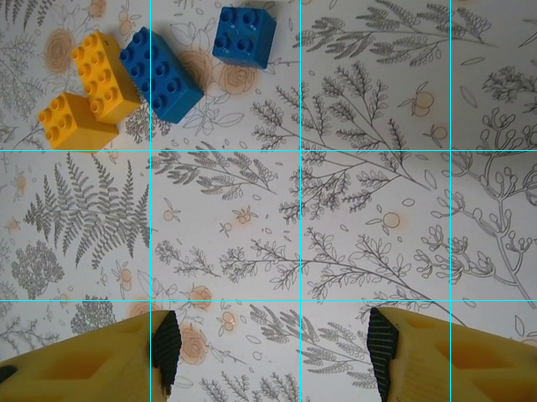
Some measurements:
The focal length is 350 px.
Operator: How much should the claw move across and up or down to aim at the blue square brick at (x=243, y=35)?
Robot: 1.6 centimetres left, then 7.1 centimetres up
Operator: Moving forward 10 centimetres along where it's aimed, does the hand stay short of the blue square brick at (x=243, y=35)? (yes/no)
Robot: yes
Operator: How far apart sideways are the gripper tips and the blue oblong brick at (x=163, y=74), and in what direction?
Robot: 7.2 centimetres left
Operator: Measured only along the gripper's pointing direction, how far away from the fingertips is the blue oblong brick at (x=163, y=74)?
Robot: 17.7 centimetres
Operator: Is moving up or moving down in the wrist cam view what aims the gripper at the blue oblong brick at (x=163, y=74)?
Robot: up
